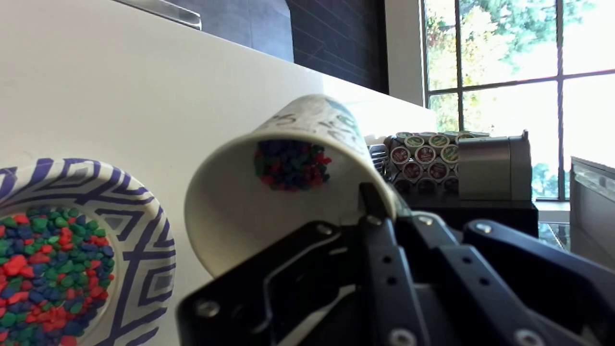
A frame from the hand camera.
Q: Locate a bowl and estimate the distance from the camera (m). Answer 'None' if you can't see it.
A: x=148, y=255, 0.270 meters
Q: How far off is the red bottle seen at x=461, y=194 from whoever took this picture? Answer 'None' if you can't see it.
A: None
